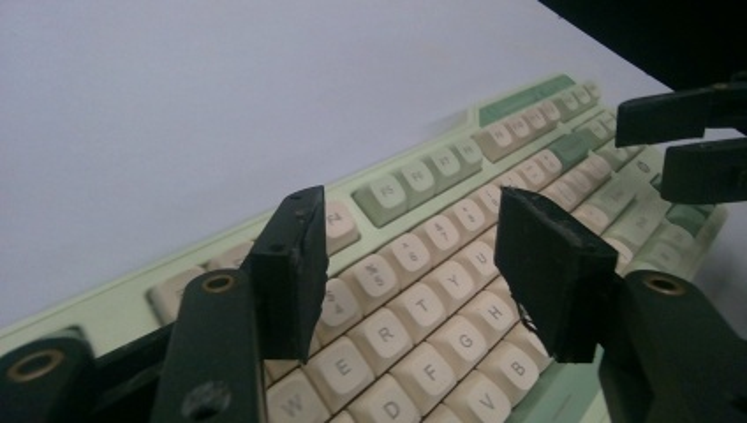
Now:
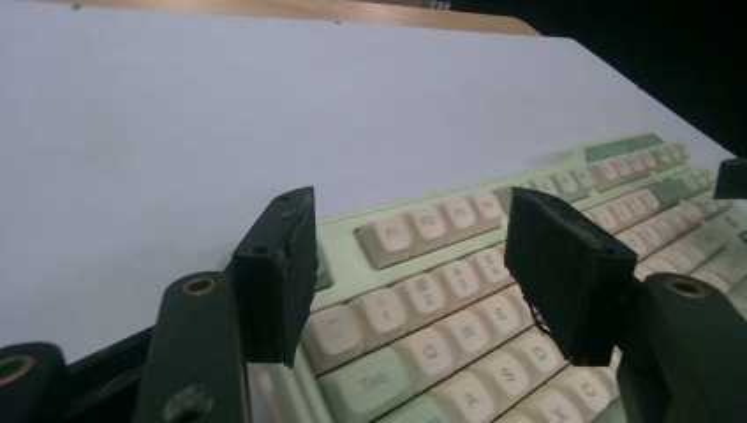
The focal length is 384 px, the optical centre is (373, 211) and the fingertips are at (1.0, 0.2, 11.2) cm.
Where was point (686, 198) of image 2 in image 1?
[594, 149]
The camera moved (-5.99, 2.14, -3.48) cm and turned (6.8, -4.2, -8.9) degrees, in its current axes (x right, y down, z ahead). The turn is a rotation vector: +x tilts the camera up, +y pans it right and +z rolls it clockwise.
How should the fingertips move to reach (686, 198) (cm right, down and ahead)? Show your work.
Match in image 1: (594, 149)
Lens distortion: small
Without the rotation = (594, 149) rotated by (-6.8, 4.2, 8.9) degrees = (635, 232)
Disparity in x = 635 - 686 = -51 px
Pixels from centre = 635 - 373 = 262 px
Depth = (focal length * move right - pixels from centre * move ahead) / disparity = (384 * (-5.99) - 262 * (-3.48)) / (-51) = (-2300.16 - (-911.76)) / (-51) = -1388.4 / (-51) = 27.2 cm
Right of the camera ≈ 22.4 cm
Down from the camera ≈ -1.0 cm
From the fingertips = (right, down, depth) - fingertips = (22.4, -1.0, 27.2) - (1.0, 0.2, 11.2) = (21.4, -1.2, 16.0) cm
Between the fingers? no
